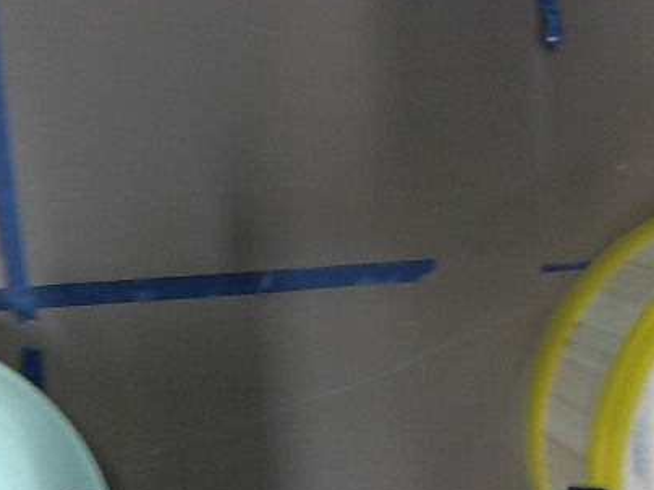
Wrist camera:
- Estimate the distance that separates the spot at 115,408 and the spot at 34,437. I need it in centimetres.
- 4 centimetres
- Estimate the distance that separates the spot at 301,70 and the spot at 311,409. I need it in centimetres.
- 15 centimetres
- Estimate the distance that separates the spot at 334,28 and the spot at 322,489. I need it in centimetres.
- 21 centimetres
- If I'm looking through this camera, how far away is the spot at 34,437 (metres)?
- 0.32 metres
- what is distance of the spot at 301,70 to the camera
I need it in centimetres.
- 32 centimetres
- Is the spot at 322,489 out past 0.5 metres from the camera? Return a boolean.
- false
